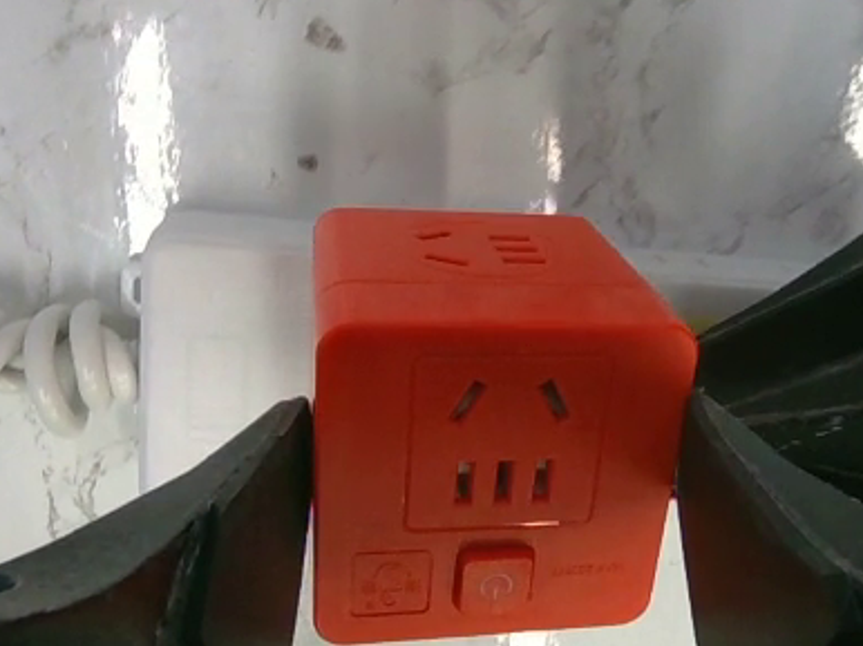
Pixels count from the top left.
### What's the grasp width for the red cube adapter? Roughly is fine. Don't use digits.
Six centimetres

